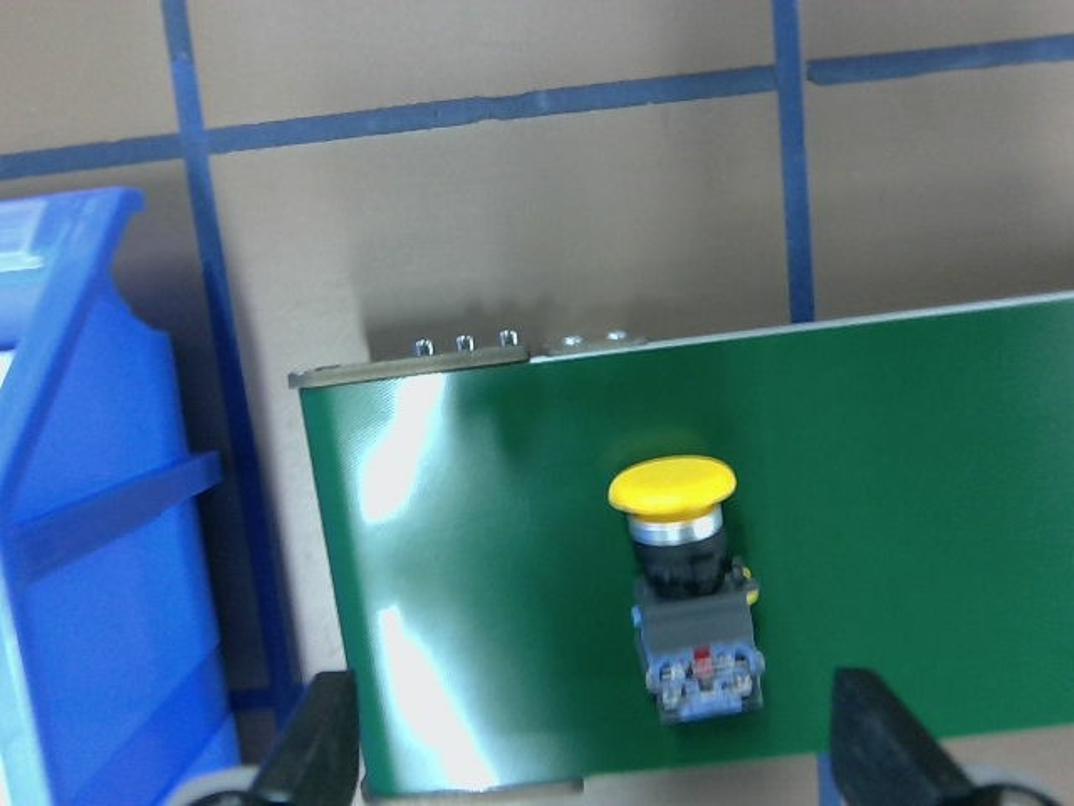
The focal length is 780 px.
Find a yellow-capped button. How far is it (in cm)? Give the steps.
Pixel: (673, 487)
Edge pixels: (609, 488), (734, 488)
Size in pixels = 734 - 609 = 125 px
True size ≈ 4.0 cm
Distance from the camera = focal length * true size / size in pixels = 780 * 4.0 / 125 = 25.0 cm
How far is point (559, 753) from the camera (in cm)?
27.5
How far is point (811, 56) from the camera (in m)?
0.308
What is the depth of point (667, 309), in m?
0.322
